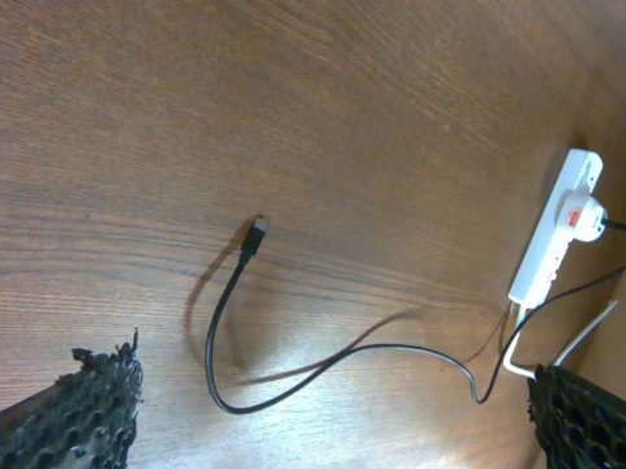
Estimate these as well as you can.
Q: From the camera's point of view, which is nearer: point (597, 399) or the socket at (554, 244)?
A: Point (597, 399).
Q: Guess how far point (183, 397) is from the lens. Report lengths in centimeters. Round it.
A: The depth is 31cm.
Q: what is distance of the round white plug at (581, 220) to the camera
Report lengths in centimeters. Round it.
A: It's 46cm away.
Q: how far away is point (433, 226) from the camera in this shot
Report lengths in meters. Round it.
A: It's roughly 0.40m from the lens.
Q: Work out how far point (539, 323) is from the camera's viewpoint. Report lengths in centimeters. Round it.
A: I'd say 61cm.
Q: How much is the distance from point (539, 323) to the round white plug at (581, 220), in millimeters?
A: My estimate is 217mm.
